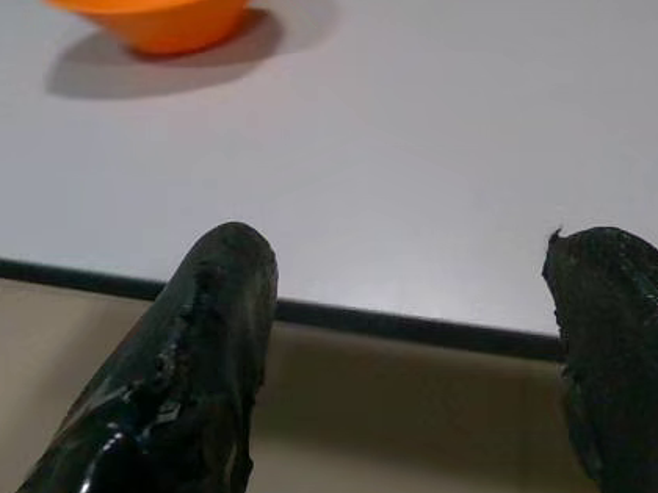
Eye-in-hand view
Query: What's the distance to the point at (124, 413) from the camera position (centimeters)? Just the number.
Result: 6.2
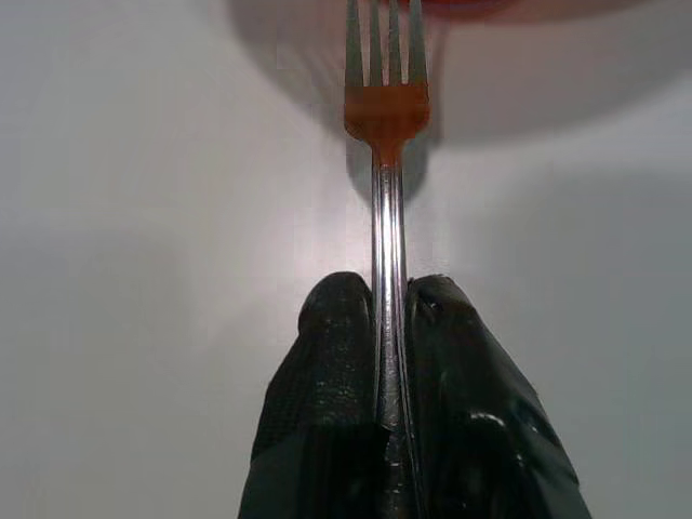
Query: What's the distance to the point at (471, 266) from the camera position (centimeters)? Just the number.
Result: 10.7
